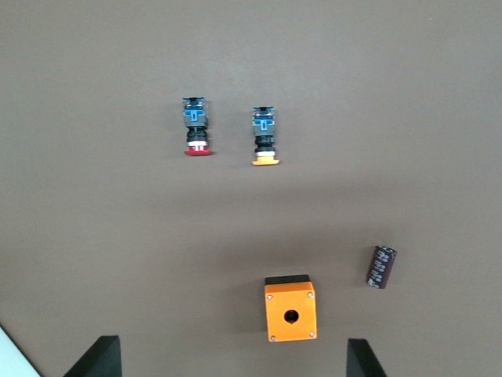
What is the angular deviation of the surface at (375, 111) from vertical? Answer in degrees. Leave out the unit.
90

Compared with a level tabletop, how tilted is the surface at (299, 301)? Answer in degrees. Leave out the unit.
3

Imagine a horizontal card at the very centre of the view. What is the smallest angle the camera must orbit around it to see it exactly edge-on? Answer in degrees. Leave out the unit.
81

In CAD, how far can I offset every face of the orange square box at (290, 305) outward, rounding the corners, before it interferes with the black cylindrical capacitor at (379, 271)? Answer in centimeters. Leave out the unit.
9

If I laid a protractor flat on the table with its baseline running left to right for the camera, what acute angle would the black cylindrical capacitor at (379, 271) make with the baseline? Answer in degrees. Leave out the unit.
75

